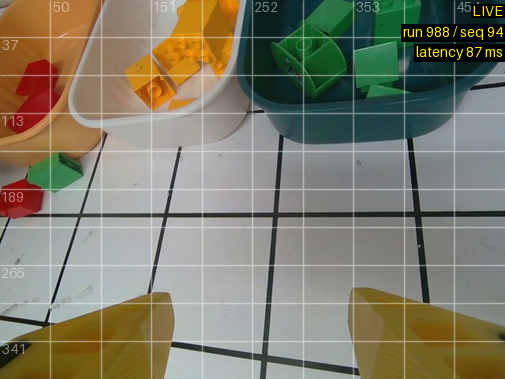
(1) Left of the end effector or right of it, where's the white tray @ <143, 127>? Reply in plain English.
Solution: To center on the white tray @ <143, 127>, the arm must translate left.
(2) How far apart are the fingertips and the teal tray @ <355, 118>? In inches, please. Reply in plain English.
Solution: Right now, the teal tray @ <355, 118> is 5.7 inches from the gripper tips.
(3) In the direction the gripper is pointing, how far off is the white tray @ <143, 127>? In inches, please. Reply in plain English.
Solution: The approach-axis offset between the TCP and the white tray @ <143, 127> is 7.1 inches.
